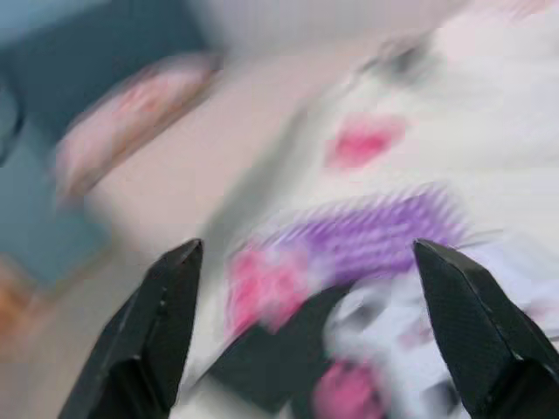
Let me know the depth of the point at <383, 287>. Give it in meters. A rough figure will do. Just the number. 0.21
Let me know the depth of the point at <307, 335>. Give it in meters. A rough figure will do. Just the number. 0.22
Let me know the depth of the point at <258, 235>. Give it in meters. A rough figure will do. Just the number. 0.33
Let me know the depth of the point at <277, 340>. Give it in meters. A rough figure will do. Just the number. 0.23
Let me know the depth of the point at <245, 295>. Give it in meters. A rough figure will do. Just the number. 0.27
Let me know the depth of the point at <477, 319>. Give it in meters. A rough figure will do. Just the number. 0.08
